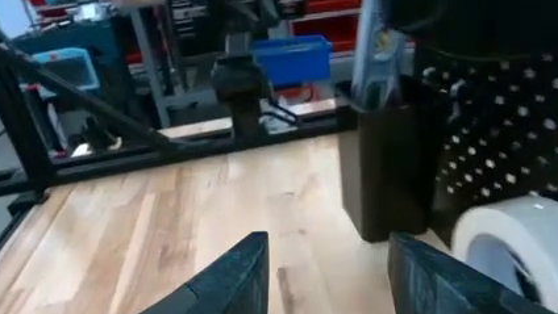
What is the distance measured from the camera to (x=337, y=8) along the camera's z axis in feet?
11.857

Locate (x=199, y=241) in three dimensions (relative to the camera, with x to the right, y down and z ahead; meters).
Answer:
(-0.098, 0.105, 0.528)

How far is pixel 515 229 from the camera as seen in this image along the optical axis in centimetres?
23.5

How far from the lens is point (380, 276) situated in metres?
0.422

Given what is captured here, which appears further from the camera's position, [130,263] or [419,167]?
[130,263]

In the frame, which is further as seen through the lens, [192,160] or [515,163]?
[192,160]

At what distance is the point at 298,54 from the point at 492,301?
2.784m

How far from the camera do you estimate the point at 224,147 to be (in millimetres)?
749

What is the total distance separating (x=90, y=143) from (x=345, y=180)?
1.990 feet

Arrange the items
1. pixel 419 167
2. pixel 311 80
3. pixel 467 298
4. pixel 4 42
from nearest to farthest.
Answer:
pixel 467 298 → pixel 419 167 → pixel 4 42 → pixel 311 80

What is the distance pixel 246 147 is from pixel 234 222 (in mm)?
228

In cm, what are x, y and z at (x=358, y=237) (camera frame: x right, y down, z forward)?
(9.2, 9.2, 48.4)

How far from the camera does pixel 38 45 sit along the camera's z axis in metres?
2.458

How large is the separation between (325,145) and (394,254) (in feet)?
2.054

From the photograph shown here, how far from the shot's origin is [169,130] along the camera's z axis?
3.015 feet

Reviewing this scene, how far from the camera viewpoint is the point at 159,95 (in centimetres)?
272.2

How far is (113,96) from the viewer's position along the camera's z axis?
2.640 metres

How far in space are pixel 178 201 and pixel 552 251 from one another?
50.2 cm

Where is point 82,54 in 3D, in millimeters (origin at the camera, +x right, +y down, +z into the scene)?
(-1101, -573, 2433)

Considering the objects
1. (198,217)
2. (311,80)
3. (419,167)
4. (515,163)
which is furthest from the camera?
(311,80)

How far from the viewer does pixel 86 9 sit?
253.6 centimetres

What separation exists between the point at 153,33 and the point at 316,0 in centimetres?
153.2

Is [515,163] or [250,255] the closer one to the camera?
[250,255]
